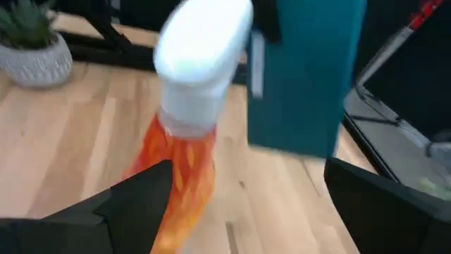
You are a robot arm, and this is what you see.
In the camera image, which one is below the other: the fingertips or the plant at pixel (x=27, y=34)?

the fingertips

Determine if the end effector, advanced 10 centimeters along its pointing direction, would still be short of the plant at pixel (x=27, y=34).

yes

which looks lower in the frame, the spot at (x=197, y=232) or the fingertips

the spot at (x=197, y=232)

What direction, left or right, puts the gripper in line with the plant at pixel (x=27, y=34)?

left

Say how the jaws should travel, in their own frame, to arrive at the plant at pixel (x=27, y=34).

29.5 centimeters left / 6.8 centimeters up / 25.2 centimeters forward

